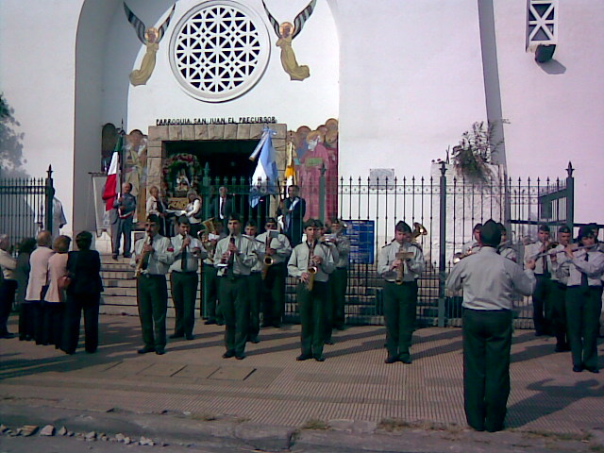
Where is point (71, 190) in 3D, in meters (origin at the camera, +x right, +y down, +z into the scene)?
(-5.87, -0.92, 16.41)

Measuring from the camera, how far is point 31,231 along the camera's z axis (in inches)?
647

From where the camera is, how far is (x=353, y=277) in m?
12.3

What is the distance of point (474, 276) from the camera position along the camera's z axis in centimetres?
607

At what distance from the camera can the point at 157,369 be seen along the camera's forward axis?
27.5 ft

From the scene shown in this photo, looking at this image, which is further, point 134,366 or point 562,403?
point 134,366

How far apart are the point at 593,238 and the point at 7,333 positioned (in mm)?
8933

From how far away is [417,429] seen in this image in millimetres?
5988

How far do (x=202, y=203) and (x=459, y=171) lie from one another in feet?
18.3

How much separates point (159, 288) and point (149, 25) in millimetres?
10740

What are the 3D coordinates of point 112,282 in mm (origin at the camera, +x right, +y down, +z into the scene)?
(-3865, 1147, 13172)

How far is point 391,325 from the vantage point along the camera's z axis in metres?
8.72

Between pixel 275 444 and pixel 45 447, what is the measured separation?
6.92 feet

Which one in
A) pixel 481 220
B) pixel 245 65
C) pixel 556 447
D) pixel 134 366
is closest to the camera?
pixel 556 447

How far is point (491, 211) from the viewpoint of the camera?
12.8 metres

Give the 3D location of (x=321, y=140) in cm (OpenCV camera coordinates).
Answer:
(49, -217, 1622)

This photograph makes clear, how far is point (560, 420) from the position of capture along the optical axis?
6336 mm

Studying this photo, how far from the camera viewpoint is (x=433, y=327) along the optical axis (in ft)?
37.3

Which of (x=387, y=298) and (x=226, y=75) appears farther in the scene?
(x=226, y=75)

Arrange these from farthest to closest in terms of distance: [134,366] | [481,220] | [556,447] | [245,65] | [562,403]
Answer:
1. [245,65]
2. [481,220]
3. [134,366]
4. [562,403]
5. [556,447]

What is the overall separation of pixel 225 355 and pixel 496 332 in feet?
13.9

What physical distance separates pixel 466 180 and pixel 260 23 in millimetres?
6939

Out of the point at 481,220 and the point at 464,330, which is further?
the point at 481,220
